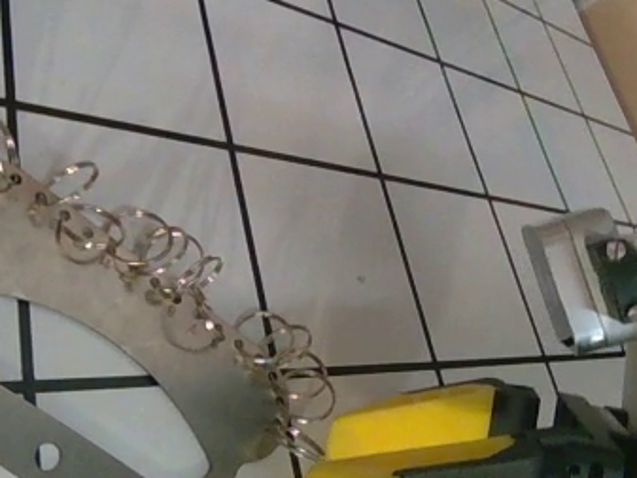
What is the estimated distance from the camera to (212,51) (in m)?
0.342

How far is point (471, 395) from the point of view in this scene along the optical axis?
0.274 meters

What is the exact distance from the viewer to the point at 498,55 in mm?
567

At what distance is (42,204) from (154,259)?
0.046m

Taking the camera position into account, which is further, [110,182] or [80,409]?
[110,182]

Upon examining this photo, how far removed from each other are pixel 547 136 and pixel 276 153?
294 millimetres

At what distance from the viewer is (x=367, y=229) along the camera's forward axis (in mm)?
370

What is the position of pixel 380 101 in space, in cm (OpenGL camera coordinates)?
(3.5, 7.9, -42.7)

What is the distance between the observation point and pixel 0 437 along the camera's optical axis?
0.697 feet

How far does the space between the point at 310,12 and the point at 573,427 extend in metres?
0.272

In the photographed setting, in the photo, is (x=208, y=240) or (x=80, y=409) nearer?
(x=80, y=409)

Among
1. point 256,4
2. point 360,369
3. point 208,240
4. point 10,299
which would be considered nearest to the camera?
point 10,299

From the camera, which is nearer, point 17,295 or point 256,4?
point 17,295

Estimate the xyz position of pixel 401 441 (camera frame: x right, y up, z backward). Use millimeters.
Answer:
(29, -71, -275)

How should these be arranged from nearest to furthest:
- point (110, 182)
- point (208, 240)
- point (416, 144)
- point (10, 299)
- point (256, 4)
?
1. point (10, 299)
2. point (110, 182)
3. point (208, 240)
4. point (256, 4)
5. point (416, 144)

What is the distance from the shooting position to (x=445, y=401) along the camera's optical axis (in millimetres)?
275

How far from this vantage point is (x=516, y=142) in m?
0.526

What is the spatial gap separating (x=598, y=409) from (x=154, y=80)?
209 millimetres

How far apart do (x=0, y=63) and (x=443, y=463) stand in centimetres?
20.0

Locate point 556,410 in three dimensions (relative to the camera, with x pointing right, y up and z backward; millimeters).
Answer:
(79, -57, -261)

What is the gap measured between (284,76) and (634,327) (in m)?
0.212

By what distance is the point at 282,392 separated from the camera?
290mm

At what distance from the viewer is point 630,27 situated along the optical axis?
2.616ft
